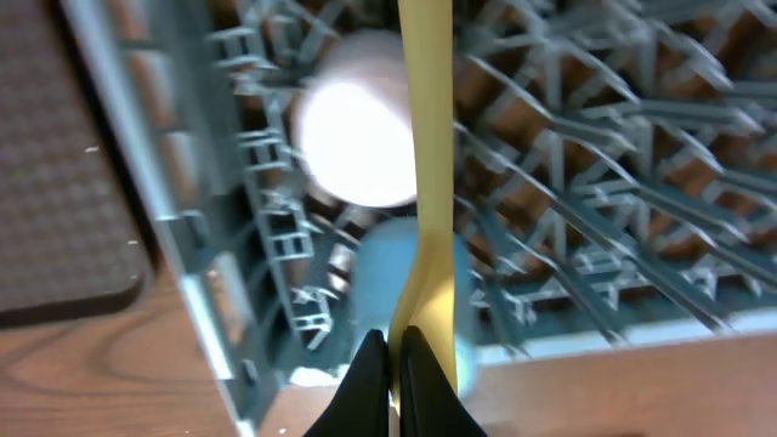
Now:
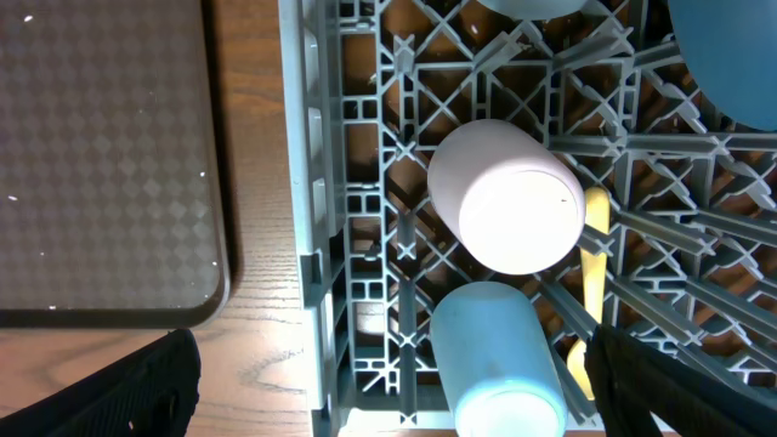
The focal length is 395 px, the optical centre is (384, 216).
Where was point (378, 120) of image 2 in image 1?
[256, 57]
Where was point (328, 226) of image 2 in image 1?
[210, 184]
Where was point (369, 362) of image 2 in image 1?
[309, 319]
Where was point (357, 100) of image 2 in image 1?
[226, 36]
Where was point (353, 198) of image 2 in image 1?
[252, 149]
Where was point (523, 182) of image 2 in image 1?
[361, 94]
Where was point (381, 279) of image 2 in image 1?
[300, 233]
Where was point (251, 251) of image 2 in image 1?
hidden
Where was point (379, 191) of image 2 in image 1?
[276, 137]
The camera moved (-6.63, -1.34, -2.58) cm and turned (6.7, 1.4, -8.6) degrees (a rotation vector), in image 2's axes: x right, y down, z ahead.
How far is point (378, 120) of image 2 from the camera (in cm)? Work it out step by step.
Match in image 1: (256, 57)
Lens distortion: small
With the camera's turn undone = (256, 57) rotated by (-6.7, -1.4, 8.6) degrees = (272, 90)
Parallax in x = 272 − 378 = -106 px
Pixels from centre = 272 − 384 = -112 px
Depth = (focal length × move right − pixels from centre × move ahead) ÷ parallax = (395 × (-6.63) − (-112) × (-2.58)) ÷ (-106) = (-2618.85 − 288.96) ÷ (-106) = -2907.81 ÷ (-106) = 27.4 cm
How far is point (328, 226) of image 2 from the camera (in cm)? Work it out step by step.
Match in image 1: (210, 184)
Lens distortion: small
With the camera's turn undone = (210, 184) rotated by (-6.7, -1.4, 8.6) degrees = (203, 204)
Parallax in x = 203 − 328 = -125 px
Pixels from centre = 203 − 384 = -181 px
Depth = (focal length × move right − pixels from centre × move ahead) ÷ parallax = (395 × (-6.63) − (-181) × (-2.58)) ÷ (-125) = (-2618.85 − 466.98) ÷ (-125) = -3085.83 ÷ (-125) = 24.7 cm
